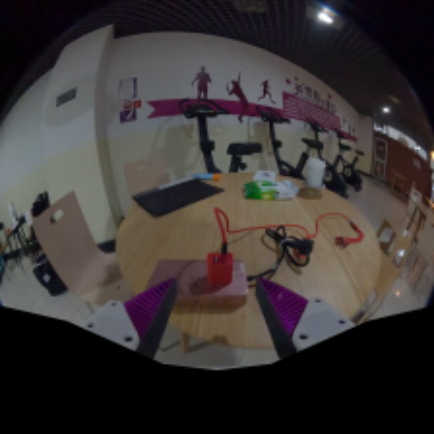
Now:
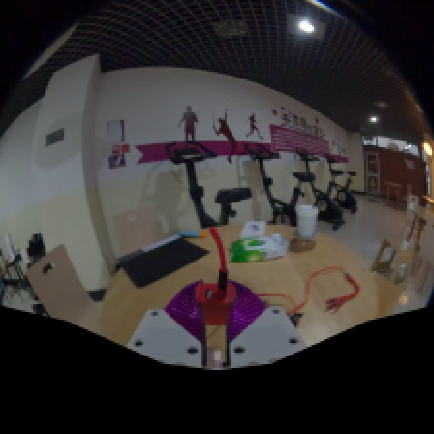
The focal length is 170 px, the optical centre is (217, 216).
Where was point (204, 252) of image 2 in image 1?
[219, 190]
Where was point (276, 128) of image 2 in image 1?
[288, 96]
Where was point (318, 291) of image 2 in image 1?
[326, 229]
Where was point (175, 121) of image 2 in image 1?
[188, 79]
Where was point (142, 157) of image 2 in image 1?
[153, 112]
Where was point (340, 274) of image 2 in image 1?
[345, 220]
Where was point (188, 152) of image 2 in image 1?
[201, 107]
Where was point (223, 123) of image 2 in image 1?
[236, 84]
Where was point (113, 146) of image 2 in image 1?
[125, 101]
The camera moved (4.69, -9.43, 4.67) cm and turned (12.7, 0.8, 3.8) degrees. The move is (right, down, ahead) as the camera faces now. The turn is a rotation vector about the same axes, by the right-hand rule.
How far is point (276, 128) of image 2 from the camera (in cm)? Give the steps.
Match in image 1: (288, 96)
Lens distortion: too large to triangulate
Estimated depth: about 258.7 cm
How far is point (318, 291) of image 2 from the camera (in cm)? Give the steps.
Match in image 1: (326, 229)
Lens distortion: too large to triangulate
Estimated depth: about 36.4 cm
